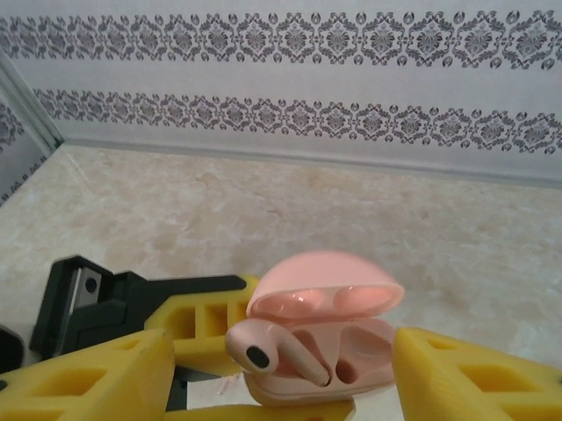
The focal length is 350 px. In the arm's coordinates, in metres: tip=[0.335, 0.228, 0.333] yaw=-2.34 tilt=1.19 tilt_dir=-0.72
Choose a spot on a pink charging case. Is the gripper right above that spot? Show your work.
Pink charging case: pixel (351, 351)
Where the gripper would land: (283, 344)
Offset right in the image ~ 0.019 m
Offset up in the image ~ 0.002 m
Image right, in the arm's axes = (cos(yaw), sin(yaw)) = (cos(-2.34), sin(-2.34)) = (-0.696, -0.718)
Image up, in the arm's axes = (-sin(yaw), cos(yaw)) = (0.718, -0.696)
Move = offset right * image right + offset up * image up = 0.019 * (-0.696, -0.718) + 0.002 * (0.718, -0.696) = (-0.012, -0.015) m
Target = tip + move = (0.335, 0.228) + (-0.012, -0.015) = (0.323, 0.213) m
Distance to move = sqrt((-0.012)**2 + (-0.015)**2) = 0.019 m
Lined up (within 0.02 m)? 0.019 < 0.02, so yes
